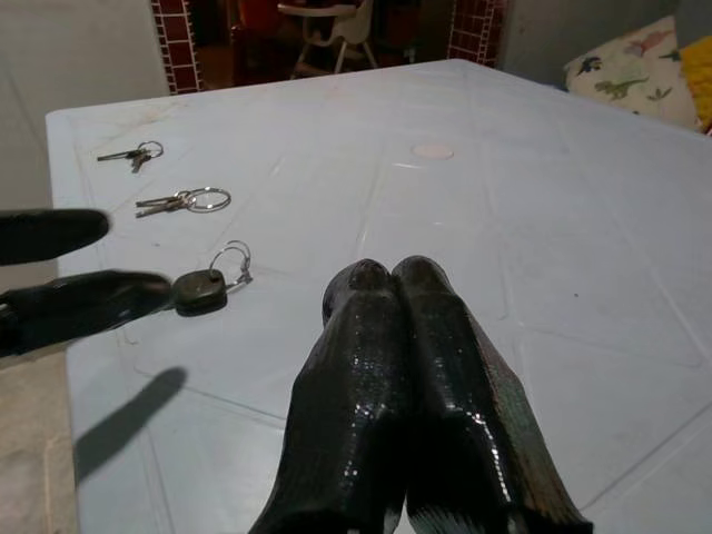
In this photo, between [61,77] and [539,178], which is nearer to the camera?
[539,178]

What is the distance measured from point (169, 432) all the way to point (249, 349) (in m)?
0.062

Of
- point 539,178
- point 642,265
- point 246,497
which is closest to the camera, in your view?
point 246,497

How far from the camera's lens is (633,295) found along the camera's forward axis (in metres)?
0.318

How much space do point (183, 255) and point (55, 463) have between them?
0.899 metres

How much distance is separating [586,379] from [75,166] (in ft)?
1.677

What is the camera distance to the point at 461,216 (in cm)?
40.4

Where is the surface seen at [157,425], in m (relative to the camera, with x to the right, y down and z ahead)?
(-0.098, 0.081, 0.222)

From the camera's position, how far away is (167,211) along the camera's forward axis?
0.399m

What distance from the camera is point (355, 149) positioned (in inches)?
20.77

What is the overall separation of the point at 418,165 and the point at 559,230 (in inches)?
6.68

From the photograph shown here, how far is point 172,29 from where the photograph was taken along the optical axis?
964 mm

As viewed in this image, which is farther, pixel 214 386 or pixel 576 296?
pixel 576 296

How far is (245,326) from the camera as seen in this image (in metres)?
0.280

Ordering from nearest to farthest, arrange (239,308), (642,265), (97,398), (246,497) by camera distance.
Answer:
1. (246,497)
2. (97,398)
3. (239,308)
4. (642,265)

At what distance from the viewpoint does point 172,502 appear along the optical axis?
0.191 metres

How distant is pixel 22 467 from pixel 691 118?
1.651m

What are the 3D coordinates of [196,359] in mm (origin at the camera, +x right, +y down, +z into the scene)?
(-92, 56, 257)

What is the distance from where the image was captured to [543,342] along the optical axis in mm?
278

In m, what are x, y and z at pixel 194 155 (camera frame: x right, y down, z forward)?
(-0.182, -0.118, 0.505)

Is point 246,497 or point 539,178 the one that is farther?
point 539,178

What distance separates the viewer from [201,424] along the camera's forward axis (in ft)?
0.731

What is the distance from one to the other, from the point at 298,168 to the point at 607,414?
0.357m
